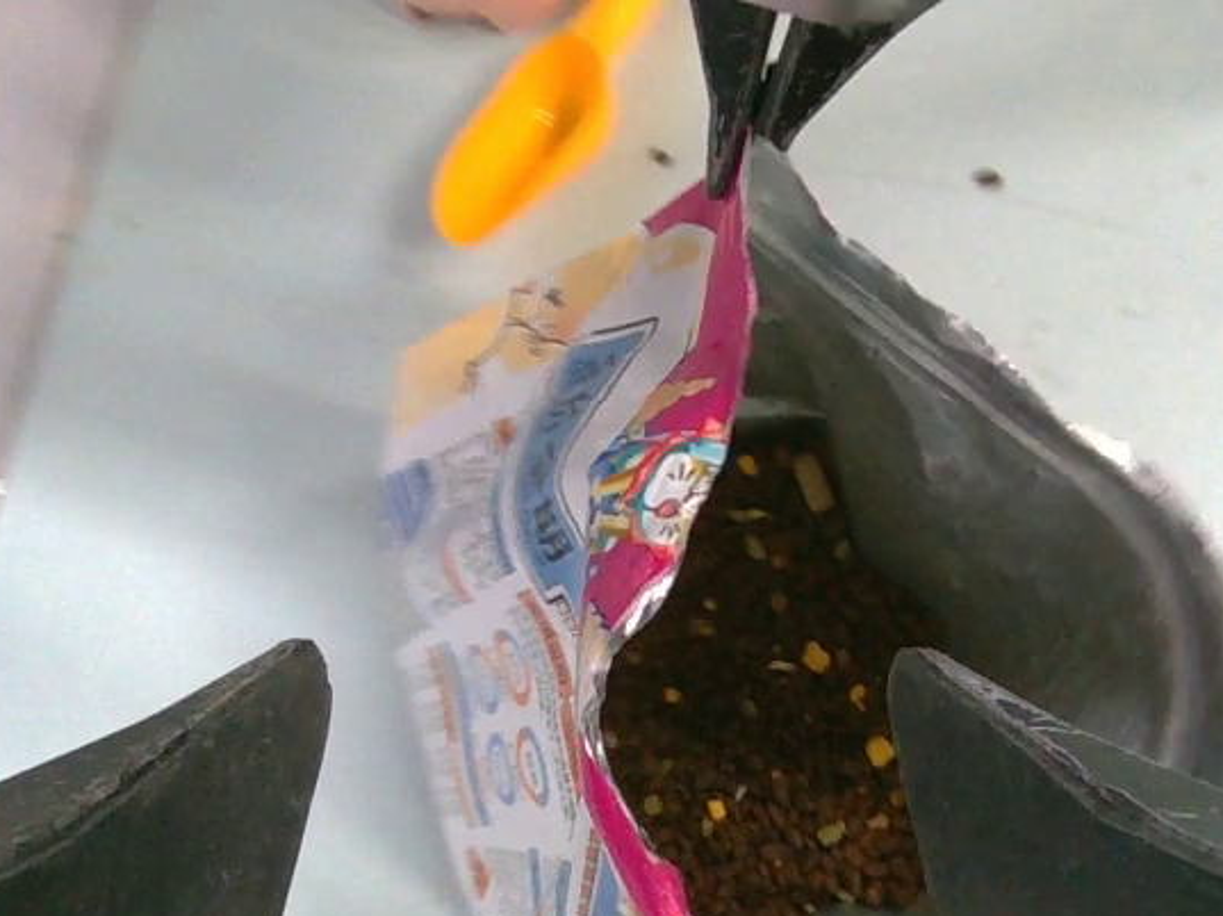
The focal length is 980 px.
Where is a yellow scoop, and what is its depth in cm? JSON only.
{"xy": [531, 133], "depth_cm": 52.0}
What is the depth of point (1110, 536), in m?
0.235
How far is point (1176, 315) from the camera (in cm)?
44.0
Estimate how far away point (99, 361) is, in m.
0.632
